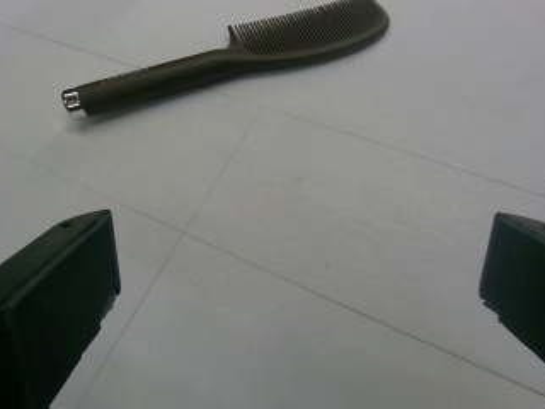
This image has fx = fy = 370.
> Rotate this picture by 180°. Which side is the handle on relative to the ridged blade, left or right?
Right.
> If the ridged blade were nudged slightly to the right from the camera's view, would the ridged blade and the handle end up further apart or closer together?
Further apart.
